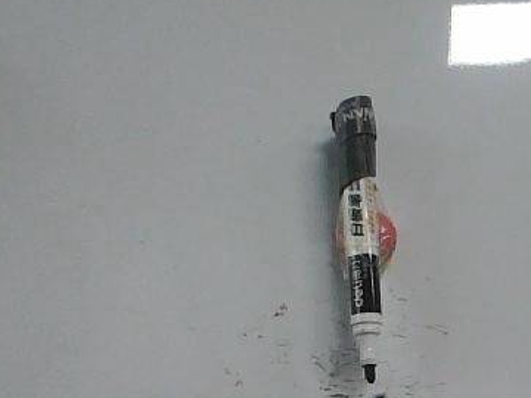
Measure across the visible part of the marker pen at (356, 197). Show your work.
Actual size ≈ 13.1 cm
Opposite edges: (352, 98), (365, 376)
Size in the image = sqrt((365 - 352)^2 + (376 - 98)^2) = 278 px
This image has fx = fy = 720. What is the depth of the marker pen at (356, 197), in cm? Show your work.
Depth = focal length * actual size / size in the image = 720 * 13.1 / 278 = 33.9 cm
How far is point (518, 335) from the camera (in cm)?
34.7
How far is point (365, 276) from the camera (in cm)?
32.5
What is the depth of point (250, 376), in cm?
34.3
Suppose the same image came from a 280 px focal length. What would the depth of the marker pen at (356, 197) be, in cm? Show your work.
Depth = focal length * actual size / size in the image = 280 * 13.1 / 278 = 13.2 cm
